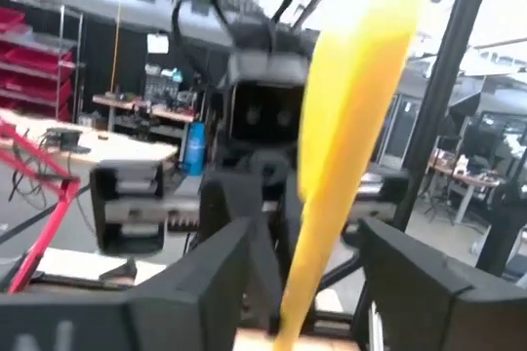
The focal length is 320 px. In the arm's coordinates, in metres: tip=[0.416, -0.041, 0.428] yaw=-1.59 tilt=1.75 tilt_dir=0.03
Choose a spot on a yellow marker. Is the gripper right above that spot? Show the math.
Yellow marker: pixel (330, 154)
Spot straight below the gripper: (288, 303)
Error right in the image ≈ -0.004 m
Error up in the image ≈ -0.028 m, ignoring height (the point only appears above the landing spot because of the viewpoint)
Image right, in the arm's axes = (cos(yaw), sin(yaw)) = (cos(-1.59), sin(-1.59)) = (-0.019, -1.000)
Image up, in the arm's axes = (-sin(yaw), cos(yaw)) = (1.000, -0.019)
Move = error right · image right + error up · image up = -0.004 · (-0.019, -1.000) + (-0.028) · (1.000, -0.019) = (-0.028, 0.005) m
Target = tip + move = (0.416, -0.041) + (-0.028, 0.005) = (0.388, -0.036) m
Distance to move = √((-0.028)² + 0.005²) = 0.028 m
Lined up (within 0.02 m)? 0.028 ≥ 0.02, so no
